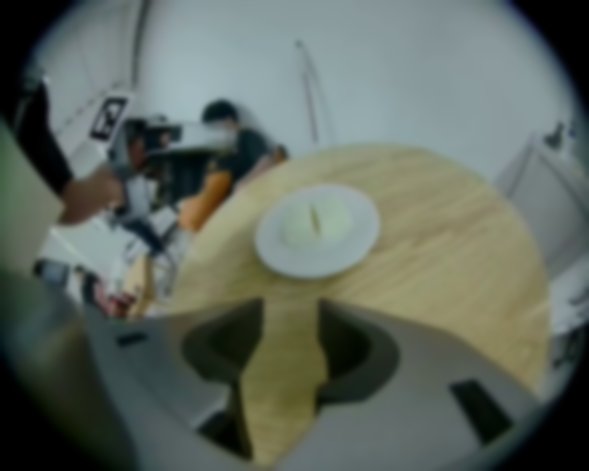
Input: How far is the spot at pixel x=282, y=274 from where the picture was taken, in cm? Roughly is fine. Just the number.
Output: 14
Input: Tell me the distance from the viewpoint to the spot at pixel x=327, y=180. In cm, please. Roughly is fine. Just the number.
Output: 24
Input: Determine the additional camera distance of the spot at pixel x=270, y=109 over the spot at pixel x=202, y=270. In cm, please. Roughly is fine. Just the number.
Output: 45
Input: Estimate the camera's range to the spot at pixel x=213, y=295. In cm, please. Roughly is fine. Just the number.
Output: 15
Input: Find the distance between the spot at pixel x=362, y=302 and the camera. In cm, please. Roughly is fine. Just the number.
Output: 10
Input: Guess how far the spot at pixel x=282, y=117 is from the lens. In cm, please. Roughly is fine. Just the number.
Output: 65
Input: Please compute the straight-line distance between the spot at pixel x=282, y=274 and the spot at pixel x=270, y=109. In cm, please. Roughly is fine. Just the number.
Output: 90
